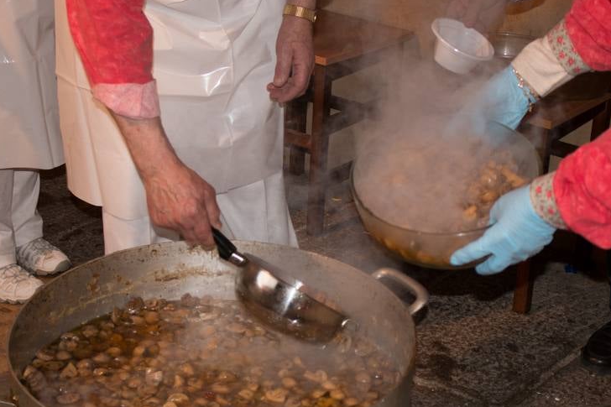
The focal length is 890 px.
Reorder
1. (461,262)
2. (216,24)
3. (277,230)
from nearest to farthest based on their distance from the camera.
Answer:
1. (461,262)
2. (216,24)
3. (277,230)

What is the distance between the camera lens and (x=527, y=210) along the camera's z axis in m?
1.37

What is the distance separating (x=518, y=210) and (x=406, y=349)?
0.30 metres

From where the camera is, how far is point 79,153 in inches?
81.2

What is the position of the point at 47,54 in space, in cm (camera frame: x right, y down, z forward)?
(-75, -43, 259)

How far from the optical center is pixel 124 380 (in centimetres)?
153

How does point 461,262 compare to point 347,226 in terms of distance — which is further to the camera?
point 347,226

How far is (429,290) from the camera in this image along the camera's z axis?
9.63 ft

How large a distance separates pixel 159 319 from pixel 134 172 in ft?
1.29

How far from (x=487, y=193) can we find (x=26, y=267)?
1852 mm

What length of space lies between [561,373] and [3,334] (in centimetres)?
159

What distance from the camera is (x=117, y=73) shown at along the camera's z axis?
157cm

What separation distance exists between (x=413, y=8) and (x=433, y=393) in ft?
5.07

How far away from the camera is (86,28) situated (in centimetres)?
156

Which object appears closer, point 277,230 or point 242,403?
point 242,403

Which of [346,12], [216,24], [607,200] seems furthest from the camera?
[346,12]

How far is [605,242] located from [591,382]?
135cm

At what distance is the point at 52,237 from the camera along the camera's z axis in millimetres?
3216

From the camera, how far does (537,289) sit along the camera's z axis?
2.99 metres

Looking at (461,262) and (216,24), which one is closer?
(461,262)

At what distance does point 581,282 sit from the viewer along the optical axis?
3041 mm

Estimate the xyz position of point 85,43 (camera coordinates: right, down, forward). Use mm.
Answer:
(-392, -285, 1591)

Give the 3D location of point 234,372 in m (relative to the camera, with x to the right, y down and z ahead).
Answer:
(-0.13, 0.30, 1.59)
